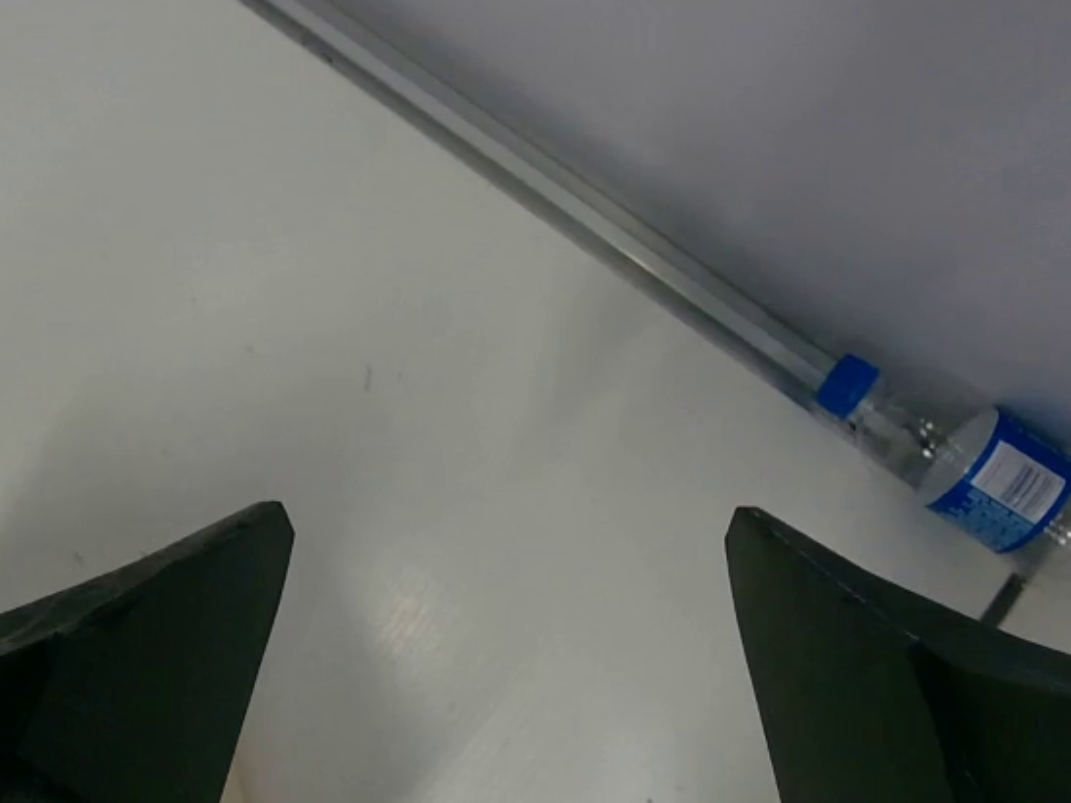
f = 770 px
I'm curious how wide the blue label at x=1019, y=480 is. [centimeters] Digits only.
4.1

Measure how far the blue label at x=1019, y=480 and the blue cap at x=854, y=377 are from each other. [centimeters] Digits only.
8.5

